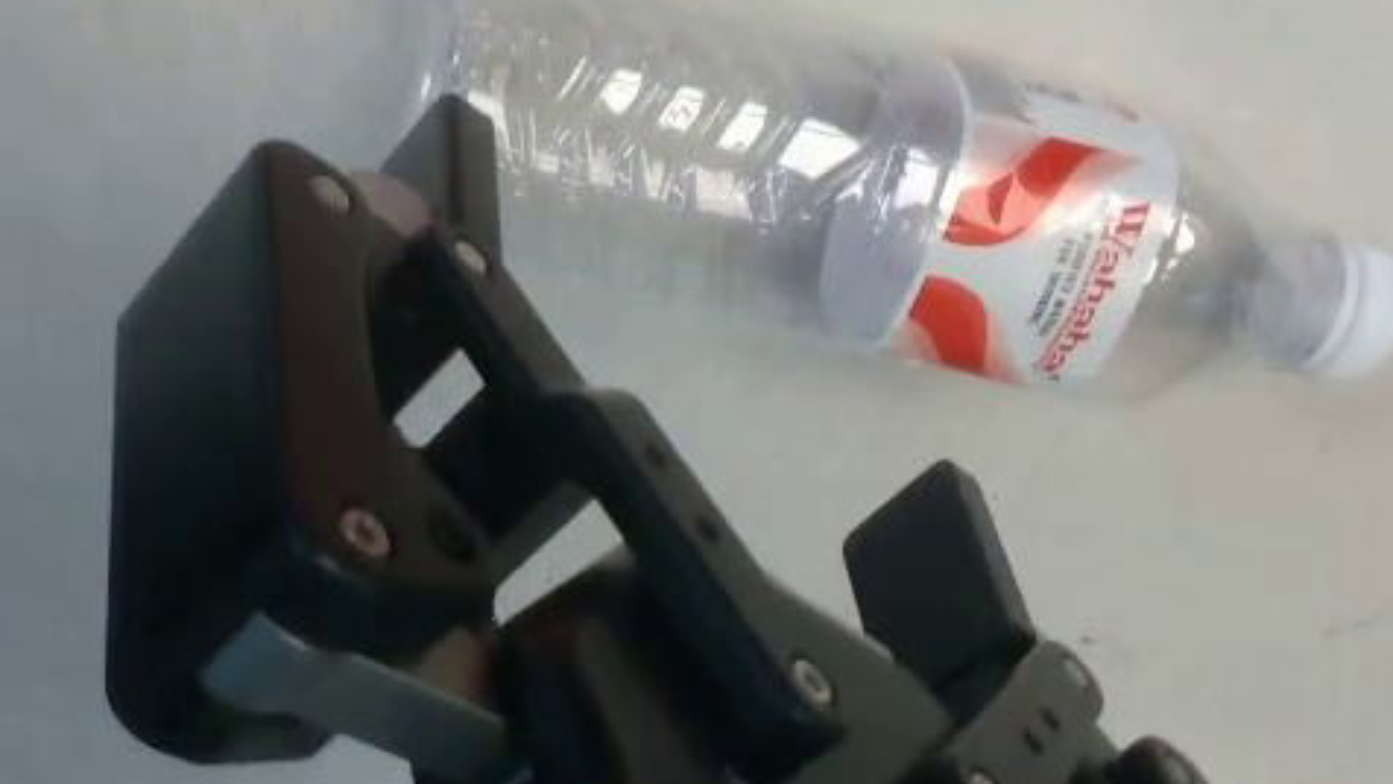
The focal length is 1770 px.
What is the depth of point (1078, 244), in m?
0.373
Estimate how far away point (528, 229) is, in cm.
43.2
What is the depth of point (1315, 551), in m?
0.493
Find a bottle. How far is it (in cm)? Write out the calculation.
Location: (958, 212)
Endpoints: (880, 346), (950, 53)
Size in pixels = sqrt((950 - 880)^2 + (346 - 53)^2) = 301 px
True size ≈ 6.4 cm
Distance from the camera = focal length * true size / size in pixels = 1770 * 6.4 / 301 = 37.6 cm
